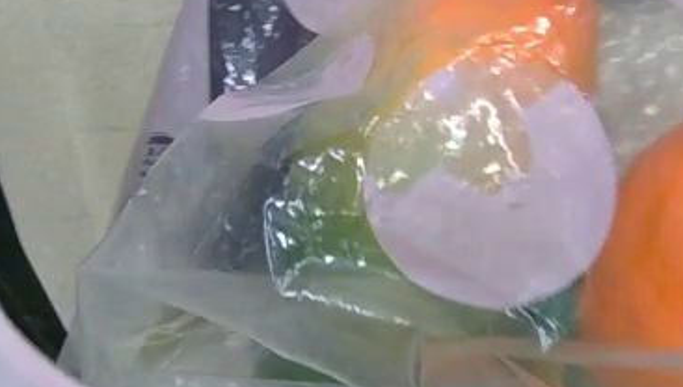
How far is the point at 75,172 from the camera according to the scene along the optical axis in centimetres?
25.3

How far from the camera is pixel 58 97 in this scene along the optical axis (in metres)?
0.260

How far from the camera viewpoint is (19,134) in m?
0.263

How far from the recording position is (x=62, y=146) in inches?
10.09

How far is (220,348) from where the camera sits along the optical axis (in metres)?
0.130

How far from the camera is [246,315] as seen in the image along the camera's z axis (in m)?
0.131

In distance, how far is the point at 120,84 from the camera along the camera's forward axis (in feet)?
0.831

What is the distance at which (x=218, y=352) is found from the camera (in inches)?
5.12
